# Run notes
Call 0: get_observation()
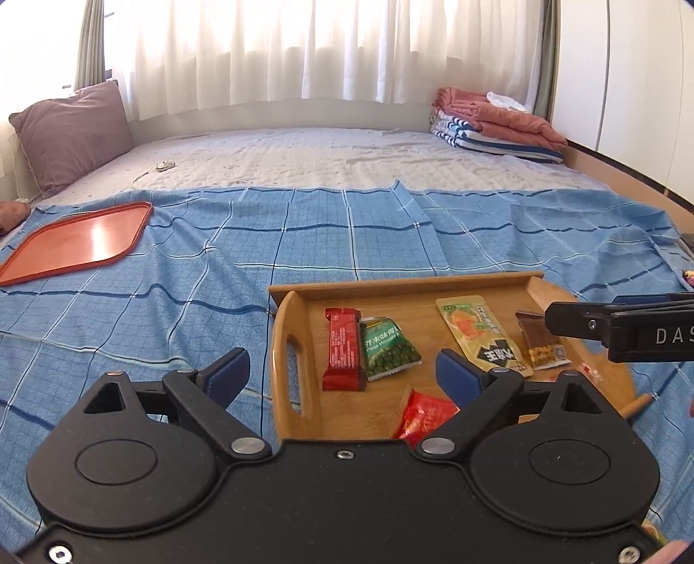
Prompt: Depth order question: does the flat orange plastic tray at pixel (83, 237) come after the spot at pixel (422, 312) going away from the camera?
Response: yep

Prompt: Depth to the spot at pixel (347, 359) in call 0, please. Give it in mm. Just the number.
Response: 271

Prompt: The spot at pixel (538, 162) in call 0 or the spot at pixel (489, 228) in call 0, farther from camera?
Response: spot at pixel (538, 162) in call 0

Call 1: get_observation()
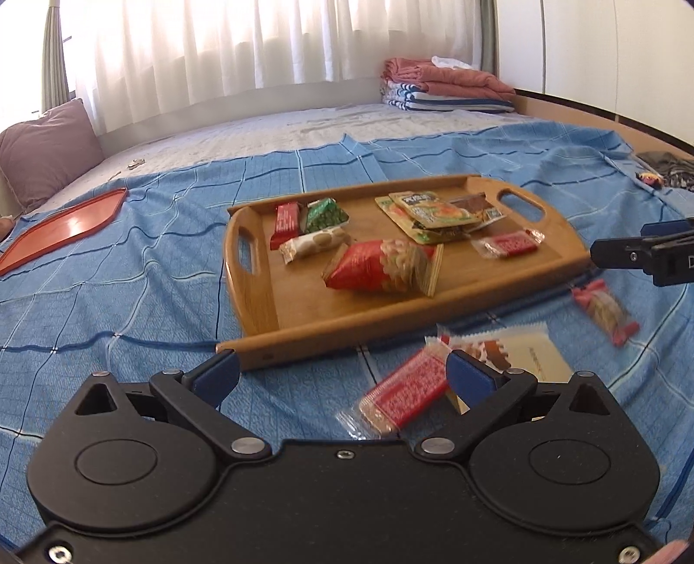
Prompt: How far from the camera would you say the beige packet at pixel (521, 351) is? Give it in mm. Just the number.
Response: 171

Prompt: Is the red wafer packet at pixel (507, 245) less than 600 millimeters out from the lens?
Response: yep

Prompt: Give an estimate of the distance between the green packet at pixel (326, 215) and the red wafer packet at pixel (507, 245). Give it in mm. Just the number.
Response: 192

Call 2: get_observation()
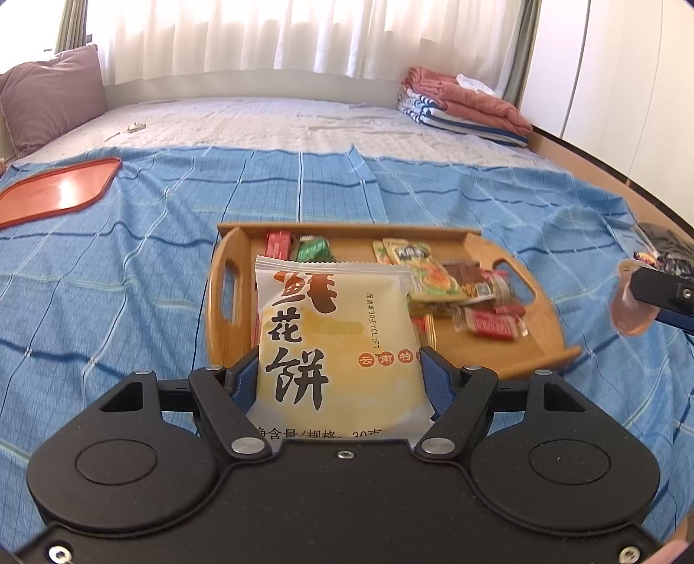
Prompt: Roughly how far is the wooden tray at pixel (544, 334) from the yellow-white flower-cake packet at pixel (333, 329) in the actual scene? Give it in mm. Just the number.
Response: 280

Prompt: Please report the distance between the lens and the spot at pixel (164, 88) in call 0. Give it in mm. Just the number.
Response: 1164

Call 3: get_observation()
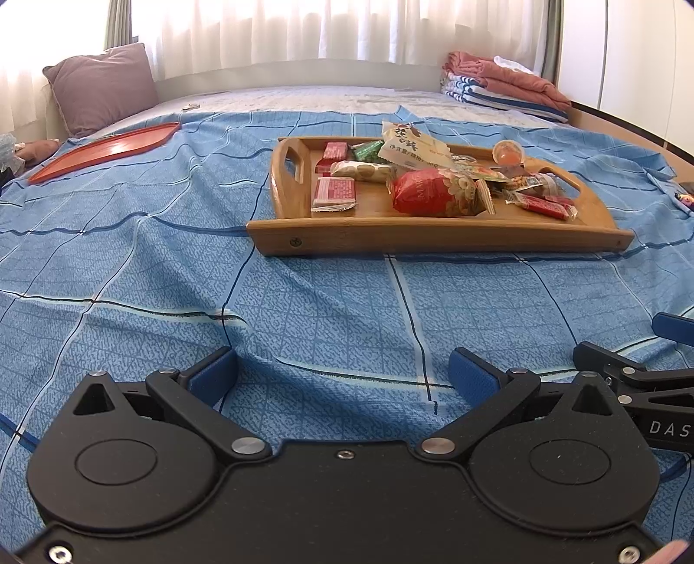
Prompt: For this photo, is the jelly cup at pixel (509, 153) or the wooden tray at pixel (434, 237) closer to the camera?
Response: wooden tray

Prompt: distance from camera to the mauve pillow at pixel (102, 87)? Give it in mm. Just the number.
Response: 880

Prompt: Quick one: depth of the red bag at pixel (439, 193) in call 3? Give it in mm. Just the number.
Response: 235

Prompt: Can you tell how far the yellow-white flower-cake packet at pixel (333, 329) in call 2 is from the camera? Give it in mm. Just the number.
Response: 140

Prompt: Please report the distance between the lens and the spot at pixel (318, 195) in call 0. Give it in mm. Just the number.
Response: 642

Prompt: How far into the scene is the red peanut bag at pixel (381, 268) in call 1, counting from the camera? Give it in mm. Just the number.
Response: 235

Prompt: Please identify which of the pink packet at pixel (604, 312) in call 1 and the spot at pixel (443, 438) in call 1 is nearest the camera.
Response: spot at pixel (443, 438) in call 1

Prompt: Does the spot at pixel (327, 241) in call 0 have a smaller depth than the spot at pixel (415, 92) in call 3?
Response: yep

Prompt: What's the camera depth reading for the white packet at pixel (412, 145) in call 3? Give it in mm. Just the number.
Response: 311

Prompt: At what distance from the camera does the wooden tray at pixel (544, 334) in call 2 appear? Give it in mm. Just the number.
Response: 305

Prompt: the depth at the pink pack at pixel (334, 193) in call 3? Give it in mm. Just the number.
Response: 269

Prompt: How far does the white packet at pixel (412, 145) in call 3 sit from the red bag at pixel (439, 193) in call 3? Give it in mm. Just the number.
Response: 103

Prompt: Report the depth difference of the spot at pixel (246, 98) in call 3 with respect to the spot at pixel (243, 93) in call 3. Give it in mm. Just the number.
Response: -190

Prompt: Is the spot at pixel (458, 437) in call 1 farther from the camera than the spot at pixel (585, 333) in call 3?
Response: nope

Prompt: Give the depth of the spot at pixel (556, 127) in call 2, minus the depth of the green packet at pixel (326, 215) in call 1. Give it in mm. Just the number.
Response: 750

